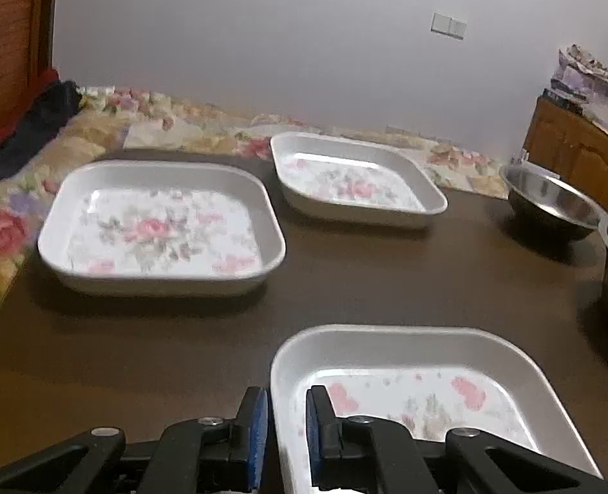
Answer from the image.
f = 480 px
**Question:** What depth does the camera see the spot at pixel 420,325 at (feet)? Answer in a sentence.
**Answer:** I'd say 0.9 ft.

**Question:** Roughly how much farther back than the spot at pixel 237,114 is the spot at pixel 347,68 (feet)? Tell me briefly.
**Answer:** Around 2.2 ft deeper.

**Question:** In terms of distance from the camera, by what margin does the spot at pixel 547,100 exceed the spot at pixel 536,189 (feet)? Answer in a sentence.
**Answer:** It's 5.4 ft farther away.

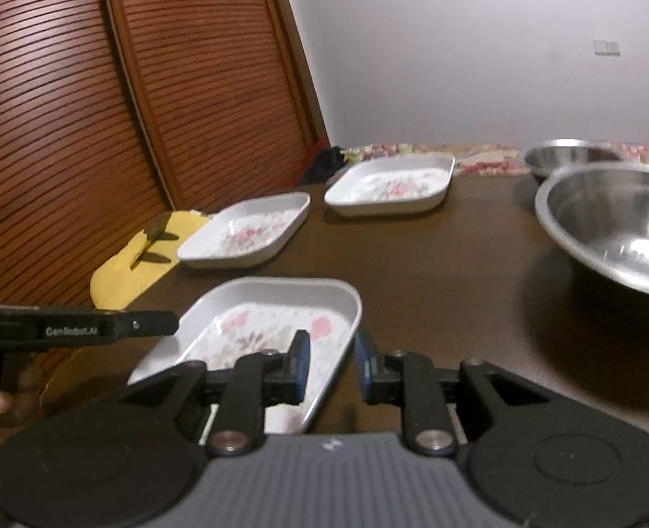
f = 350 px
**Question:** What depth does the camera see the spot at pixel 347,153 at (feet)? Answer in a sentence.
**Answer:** I'd say 4.7 ft.

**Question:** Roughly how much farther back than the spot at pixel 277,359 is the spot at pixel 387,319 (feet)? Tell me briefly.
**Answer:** Around 0.4 ft deeper.

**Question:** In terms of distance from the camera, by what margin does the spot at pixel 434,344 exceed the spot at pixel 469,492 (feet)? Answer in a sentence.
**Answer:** It's 0.5 ft farther away.

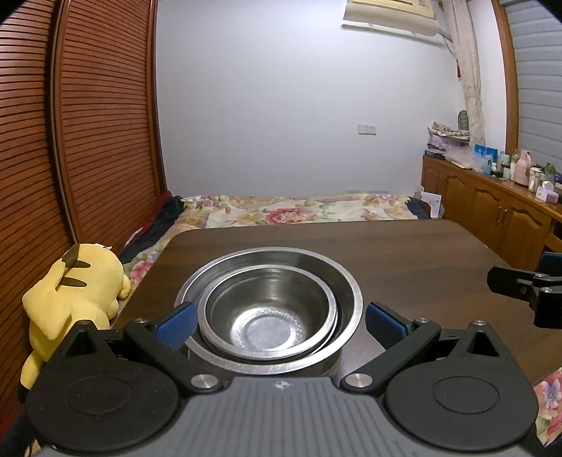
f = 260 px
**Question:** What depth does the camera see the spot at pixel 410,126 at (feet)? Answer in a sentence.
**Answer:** I'd say 6.7 ft.

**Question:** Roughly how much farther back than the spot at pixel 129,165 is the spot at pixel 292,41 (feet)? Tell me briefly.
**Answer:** Around 2.4 ft deeper.

